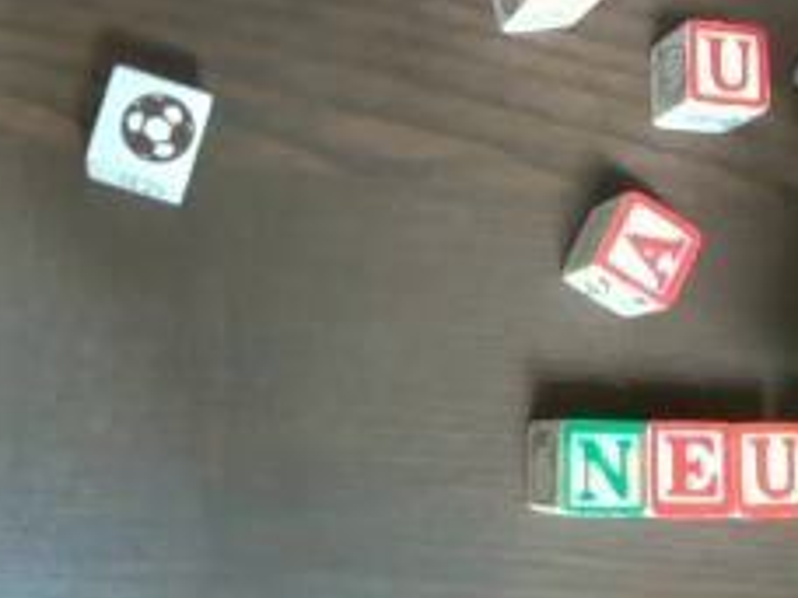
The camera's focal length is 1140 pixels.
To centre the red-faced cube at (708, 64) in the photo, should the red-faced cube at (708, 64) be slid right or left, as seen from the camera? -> Left.
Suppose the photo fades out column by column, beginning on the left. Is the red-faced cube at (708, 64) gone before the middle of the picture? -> No.
